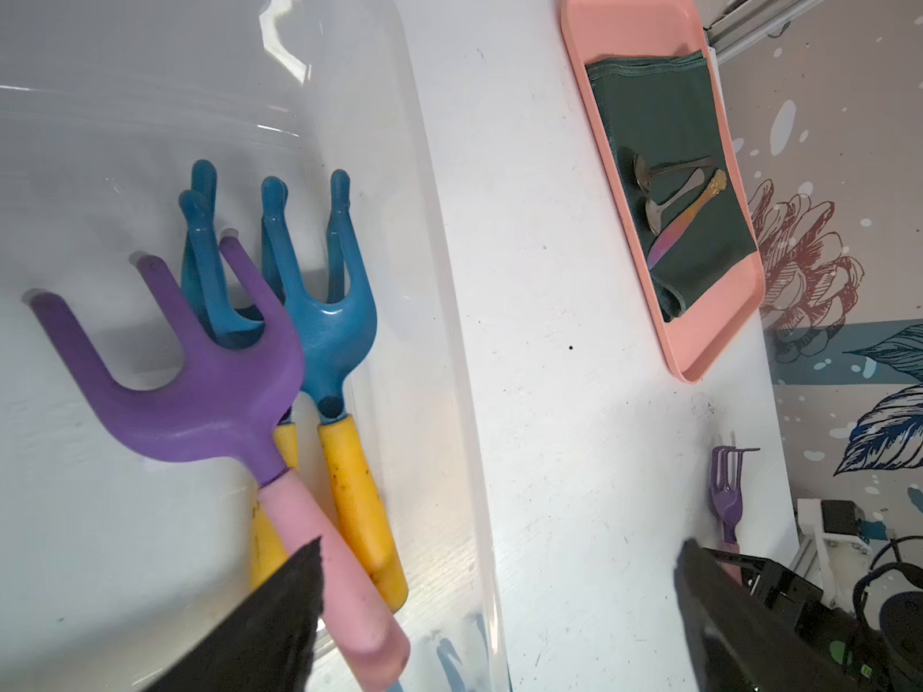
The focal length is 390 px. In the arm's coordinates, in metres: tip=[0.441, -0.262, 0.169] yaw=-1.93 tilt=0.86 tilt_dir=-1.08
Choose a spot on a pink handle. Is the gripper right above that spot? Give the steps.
Pink handle: at (374, 645)
Spot straight below the gripper: (353, 477)
Error right in the picture ≈ 0.004 m
Error up in the picture ≈ -0.061 m
Picture right, in the arm's axes = (cos(yaw), sin(yaw)) = (cos(-1.93), sin(-1.93)) = (-0.352, -0.936)
Picture up, in the arm's axes = (-sin(yaw), cos(yaw)) = (0.936, -0.352)
Move = error right × picture right + error up × picture up = 0.004 × (-0.352, -0.936) + (-0.061) × (0.936, -0.352) = (-0.059, 0.018) m
Target = tip + move = (0.441, -0.262) + (-0.059, 0.018) = (0.382, -0.244) m
Length of the move = √((-0.059)² + 0.018²) = 0.062 m
Lined up (within 0.02 m)? 0.062 ≥ 0.02, so no
